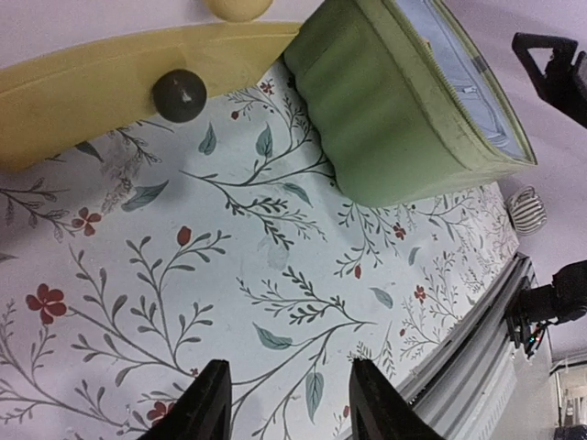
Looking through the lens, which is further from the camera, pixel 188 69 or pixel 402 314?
pixel 402 314

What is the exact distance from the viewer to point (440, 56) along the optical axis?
411 mm

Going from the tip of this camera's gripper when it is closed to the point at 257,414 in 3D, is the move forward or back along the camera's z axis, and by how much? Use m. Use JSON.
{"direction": "forward", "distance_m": 0.056}

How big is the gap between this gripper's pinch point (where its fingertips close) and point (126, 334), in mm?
87

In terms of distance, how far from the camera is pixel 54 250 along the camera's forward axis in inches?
4.78

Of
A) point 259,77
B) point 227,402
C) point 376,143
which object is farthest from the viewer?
point 259,77

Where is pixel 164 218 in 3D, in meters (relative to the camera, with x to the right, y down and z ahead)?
(-0.069, 0.002, 0.162)

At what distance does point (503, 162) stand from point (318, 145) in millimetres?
149

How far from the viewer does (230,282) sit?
17.2cm

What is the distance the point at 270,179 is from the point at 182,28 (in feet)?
0.393

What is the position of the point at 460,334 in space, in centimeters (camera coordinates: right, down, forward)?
(19.1, 13.3, 29.9)

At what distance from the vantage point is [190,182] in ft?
0.587

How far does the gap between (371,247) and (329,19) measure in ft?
0.605

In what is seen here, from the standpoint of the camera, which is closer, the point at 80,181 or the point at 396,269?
the point at 80,181

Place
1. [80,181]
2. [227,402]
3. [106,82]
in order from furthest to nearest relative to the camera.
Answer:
[80,181] > [106,82] > [227,402]

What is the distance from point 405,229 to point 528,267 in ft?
1.706

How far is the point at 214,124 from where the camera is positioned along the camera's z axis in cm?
20.4

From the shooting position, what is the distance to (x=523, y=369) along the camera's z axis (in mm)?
388

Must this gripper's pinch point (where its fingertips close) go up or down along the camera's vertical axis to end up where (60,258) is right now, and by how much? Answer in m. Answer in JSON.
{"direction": "up", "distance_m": 0.031}

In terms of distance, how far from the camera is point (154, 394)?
125 mm

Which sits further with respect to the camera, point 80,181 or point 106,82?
point 80,181

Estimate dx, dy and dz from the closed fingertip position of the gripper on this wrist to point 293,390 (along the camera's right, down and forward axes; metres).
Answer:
(0.001, 0.052, 0.074)

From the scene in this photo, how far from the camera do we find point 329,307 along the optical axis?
20.6cm

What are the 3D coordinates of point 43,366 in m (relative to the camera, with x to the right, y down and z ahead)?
(-0.112, 0.068, 0.100)

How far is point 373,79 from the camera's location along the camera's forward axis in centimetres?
18.5

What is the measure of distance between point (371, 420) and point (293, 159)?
19.5cm

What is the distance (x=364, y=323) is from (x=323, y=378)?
0.055 meters
